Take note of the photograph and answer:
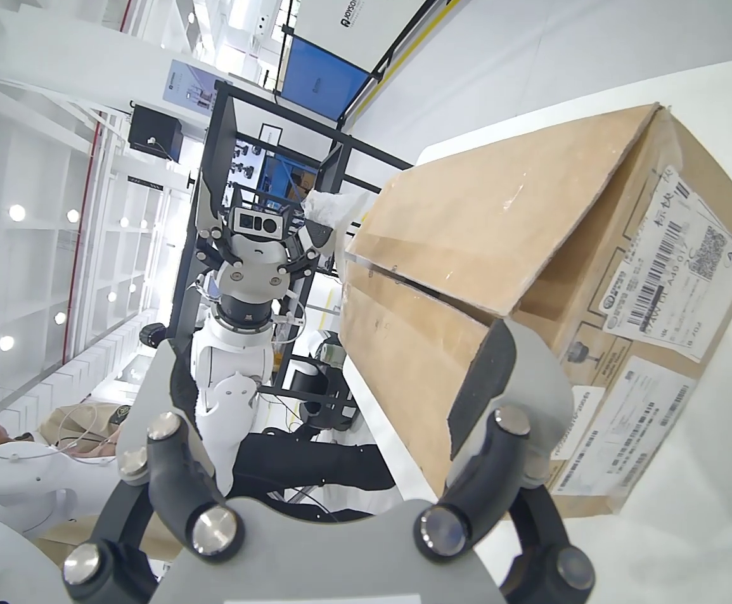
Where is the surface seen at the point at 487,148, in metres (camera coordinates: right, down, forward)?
(0.091, -0.114, 0.236)

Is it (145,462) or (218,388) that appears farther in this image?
(218,388)

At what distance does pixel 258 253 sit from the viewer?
305 mm

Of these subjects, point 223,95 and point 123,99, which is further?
point 123,99

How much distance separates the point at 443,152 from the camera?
0.633 meters

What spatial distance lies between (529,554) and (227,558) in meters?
0.065

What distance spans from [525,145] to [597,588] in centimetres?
34.0

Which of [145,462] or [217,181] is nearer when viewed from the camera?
[145,462]

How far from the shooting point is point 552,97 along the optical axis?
1.241 meters

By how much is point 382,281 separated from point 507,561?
0.316 meters

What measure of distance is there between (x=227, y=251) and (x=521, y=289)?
0.795 ft

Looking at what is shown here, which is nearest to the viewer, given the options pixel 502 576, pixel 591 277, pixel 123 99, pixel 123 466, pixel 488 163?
pixel 123 466

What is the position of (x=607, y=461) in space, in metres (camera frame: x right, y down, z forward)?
(0.163, 0.108, 0.208)

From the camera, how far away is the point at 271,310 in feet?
1.163

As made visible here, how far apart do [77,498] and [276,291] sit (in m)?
0.458

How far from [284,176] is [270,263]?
382.5cm

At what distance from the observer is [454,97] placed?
196.0 centimetres

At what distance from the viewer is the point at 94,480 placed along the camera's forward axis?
16.50 inches

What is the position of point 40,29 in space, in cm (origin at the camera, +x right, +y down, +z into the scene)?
(-342.3, -292.0, 265.0)

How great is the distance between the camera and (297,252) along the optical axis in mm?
310

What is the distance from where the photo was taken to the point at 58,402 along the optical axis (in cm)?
351.8

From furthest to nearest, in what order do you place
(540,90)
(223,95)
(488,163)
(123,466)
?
(540,90) → (223,95) → (488,163) → (123,466)

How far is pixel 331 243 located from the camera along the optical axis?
0.964ft
